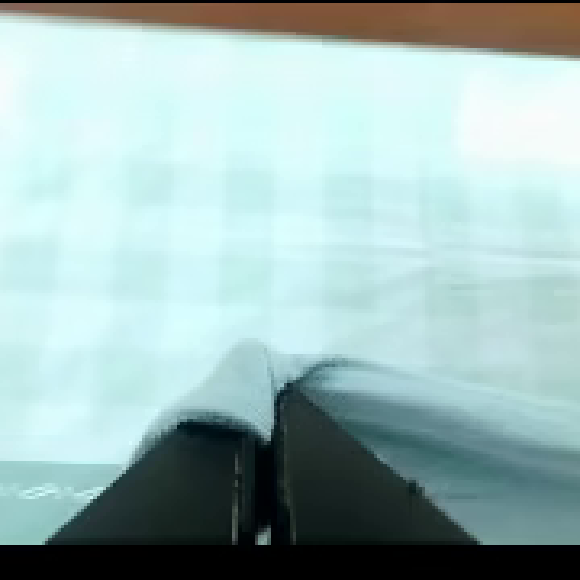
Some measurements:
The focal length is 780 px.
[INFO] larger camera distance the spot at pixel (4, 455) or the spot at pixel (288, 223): the spot at pixel (288, 223)
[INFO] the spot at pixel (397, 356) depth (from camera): 55.5 centimeters
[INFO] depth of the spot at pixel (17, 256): 54.6 centimeters
